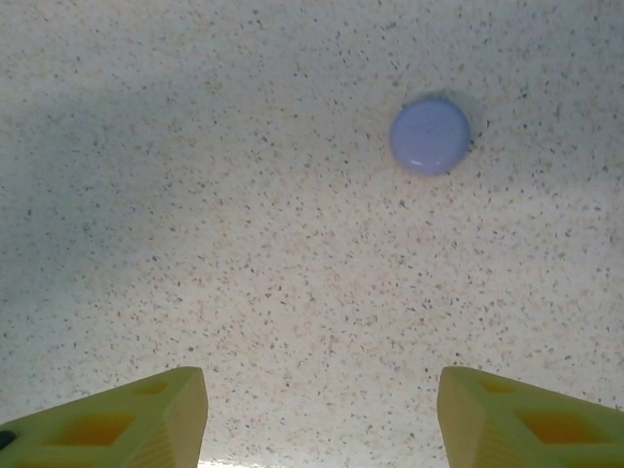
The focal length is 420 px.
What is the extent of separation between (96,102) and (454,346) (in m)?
0.343

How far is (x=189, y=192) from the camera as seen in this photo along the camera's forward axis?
0.321m

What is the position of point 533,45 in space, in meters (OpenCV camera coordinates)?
(0.143, -0.121, 0.266)

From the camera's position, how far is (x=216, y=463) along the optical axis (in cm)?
28.6

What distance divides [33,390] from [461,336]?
1.090ft

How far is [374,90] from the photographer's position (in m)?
0.291

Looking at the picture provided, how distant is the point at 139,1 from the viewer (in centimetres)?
36.0

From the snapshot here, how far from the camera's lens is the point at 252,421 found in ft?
0.930

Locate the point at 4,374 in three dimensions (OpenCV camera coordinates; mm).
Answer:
(-255, 116, 346)

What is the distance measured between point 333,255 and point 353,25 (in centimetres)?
16.8

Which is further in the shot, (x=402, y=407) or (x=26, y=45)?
(x=26, y=45)

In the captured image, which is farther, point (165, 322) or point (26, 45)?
point (26, 45)

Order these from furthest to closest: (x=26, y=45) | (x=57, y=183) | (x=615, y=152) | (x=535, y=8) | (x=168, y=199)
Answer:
1. (x=26, y=45)
2. (x=57, y=183)
3. (x=168, y=199)
4. (x=535, y=8)
5. (x=615, y=152)

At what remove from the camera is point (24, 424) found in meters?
0.068

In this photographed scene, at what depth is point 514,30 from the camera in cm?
27.0

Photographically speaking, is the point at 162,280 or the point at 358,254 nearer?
the point at 358,254

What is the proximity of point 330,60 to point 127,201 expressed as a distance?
7.56 inches

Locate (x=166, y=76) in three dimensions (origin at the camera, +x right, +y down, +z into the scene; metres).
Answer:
(-0.119, -0.129, 0.342)

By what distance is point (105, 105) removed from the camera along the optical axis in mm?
355

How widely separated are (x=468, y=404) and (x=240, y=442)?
24.7cm

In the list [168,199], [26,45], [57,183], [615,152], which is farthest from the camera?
[26,45]

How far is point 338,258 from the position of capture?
0.282 meters
